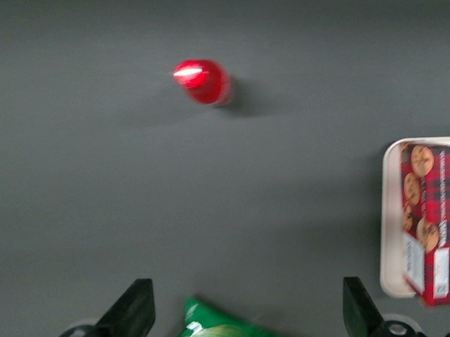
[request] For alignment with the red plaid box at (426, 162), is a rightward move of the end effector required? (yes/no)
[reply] Yes
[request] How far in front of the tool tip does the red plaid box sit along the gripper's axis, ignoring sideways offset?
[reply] About 25.5cm.
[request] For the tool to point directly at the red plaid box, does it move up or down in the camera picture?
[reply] Up, in the camera frame.
